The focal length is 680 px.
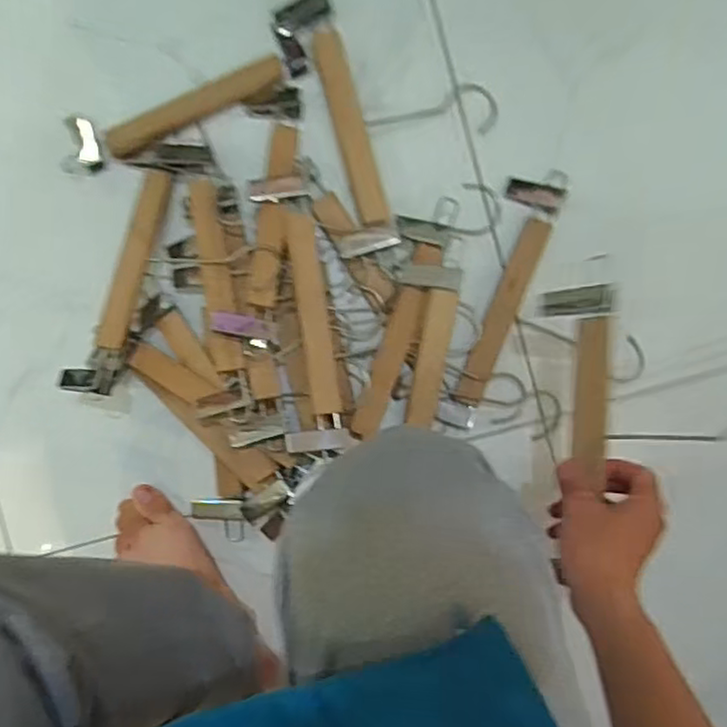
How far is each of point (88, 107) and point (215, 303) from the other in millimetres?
265

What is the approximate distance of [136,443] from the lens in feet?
2.340

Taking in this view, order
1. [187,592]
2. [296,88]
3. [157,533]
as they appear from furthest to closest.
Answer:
[296,88] → [157,533] → [187,592]

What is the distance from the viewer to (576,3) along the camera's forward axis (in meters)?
0.800

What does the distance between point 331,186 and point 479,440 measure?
310 mm

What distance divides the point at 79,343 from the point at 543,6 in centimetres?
59.8

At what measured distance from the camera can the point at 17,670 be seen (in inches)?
12.13

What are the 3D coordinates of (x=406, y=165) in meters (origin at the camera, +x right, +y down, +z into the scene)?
(0.039, -0.204, 0.778)

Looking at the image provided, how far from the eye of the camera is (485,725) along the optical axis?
257 mm

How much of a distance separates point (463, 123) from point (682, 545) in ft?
1.741

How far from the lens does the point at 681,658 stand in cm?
79.6

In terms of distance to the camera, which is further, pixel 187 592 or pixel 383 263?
pixel 383 263

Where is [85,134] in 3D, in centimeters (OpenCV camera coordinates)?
(-30.1, -24.2, 74.1)

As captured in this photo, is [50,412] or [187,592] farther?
[50,412]

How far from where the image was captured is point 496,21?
797 mm

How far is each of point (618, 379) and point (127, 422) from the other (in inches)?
20.56

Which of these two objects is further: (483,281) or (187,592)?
(483,281)

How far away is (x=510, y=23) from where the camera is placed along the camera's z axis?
79.8 cm

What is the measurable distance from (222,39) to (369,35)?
0.155m

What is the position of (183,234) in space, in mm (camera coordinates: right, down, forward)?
(-195, -134, 736)

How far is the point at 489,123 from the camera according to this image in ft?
2.568

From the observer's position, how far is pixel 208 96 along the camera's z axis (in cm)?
73.9

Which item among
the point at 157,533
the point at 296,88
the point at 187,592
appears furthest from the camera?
the point at 296,88
